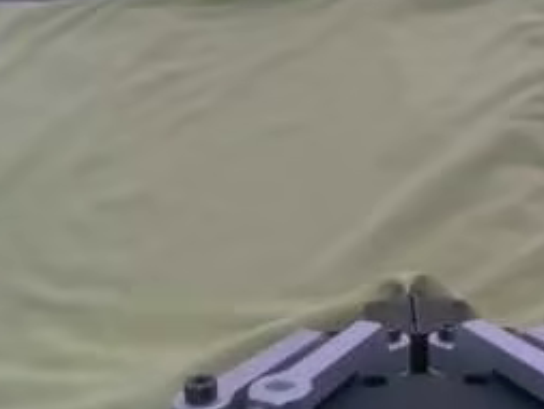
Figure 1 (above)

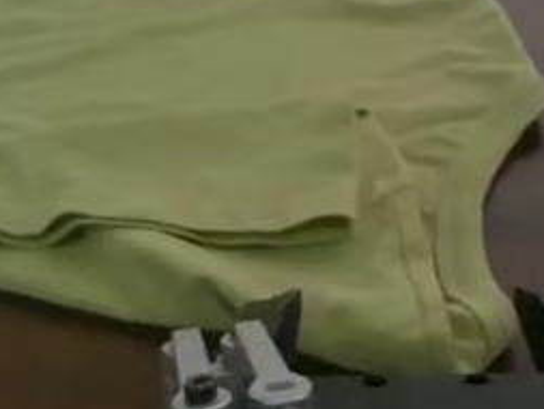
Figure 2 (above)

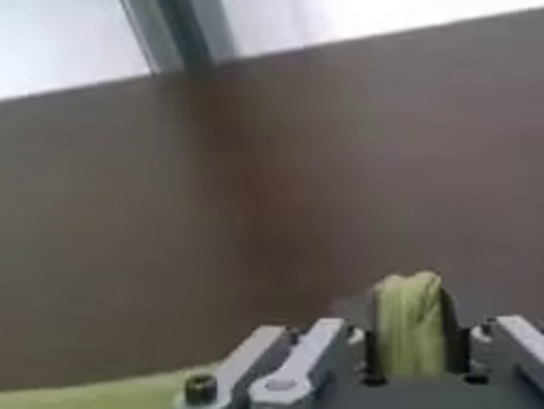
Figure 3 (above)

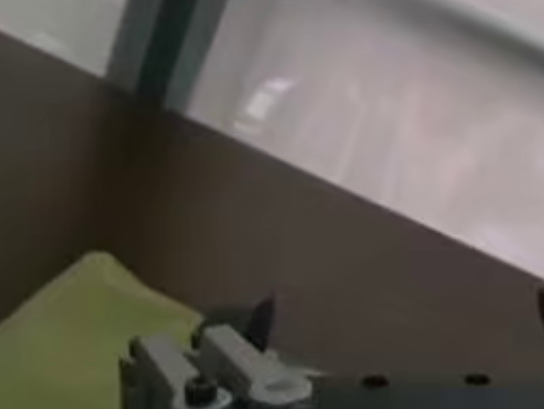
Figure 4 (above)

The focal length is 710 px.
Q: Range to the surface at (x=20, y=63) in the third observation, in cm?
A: 80.2
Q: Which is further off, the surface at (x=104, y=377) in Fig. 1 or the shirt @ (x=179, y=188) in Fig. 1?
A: shirt @ (x=179, y=188) in Fig. 1
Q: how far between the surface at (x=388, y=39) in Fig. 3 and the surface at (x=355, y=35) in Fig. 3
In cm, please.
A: 3.5
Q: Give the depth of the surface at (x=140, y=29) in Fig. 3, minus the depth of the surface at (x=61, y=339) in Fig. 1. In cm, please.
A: 34.5
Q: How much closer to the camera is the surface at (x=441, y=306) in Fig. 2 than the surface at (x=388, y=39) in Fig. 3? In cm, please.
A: 41.4
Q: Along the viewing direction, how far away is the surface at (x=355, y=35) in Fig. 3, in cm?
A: 68.8
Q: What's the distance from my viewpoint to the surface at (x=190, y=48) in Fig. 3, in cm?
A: 74.8
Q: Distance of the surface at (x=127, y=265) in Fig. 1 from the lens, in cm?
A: 42.4
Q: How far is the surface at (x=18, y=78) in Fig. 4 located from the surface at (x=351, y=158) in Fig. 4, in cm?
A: 34.1
